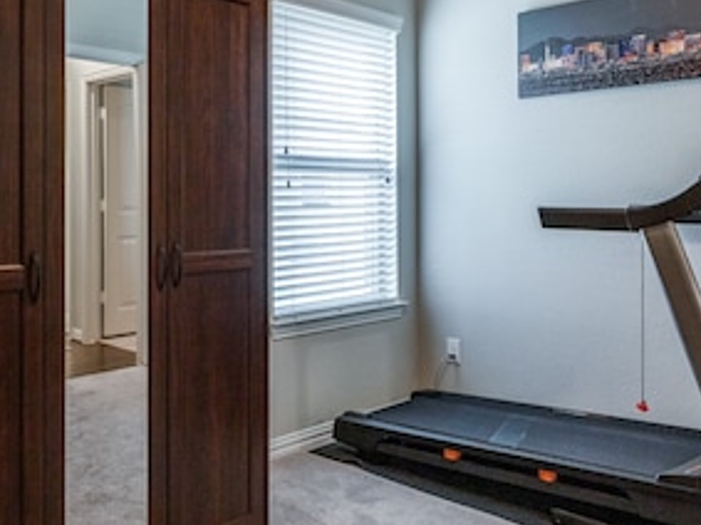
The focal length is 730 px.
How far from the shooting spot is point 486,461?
3.00 m

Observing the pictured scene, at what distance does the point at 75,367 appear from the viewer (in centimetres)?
205

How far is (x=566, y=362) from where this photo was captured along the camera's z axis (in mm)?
3588

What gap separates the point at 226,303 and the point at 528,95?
2000mm

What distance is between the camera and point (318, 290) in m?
3.64

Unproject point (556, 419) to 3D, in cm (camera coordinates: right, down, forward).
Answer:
(91, 69, 340)

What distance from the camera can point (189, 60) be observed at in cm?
223

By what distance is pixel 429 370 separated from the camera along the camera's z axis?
13.6 ft

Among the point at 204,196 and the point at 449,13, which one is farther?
the point at 449,13

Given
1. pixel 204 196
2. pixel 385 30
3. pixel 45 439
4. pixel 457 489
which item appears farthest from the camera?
pixel 385 30

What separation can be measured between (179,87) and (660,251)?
1549 mm

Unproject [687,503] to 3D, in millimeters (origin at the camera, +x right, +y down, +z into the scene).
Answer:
(1082, 771, 2511)

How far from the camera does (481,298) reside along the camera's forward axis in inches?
153

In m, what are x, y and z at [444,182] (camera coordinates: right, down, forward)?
(0.50, -0.45, 3.98)

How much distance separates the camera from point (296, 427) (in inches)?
140

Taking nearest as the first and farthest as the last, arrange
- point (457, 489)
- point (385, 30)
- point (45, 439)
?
point (45, 439)
point (457, 489)
point (385, 30)

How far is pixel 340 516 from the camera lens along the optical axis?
2.84 metres

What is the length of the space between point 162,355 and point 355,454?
4.92 ft

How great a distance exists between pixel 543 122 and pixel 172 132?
2044 mm

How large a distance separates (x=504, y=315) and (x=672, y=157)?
1.11m

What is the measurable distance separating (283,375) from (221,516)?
3.59ft

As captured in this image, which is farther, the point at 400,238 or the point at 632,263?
the point at 400,238

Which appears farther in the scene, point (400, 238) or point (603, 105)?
point (400, 238)
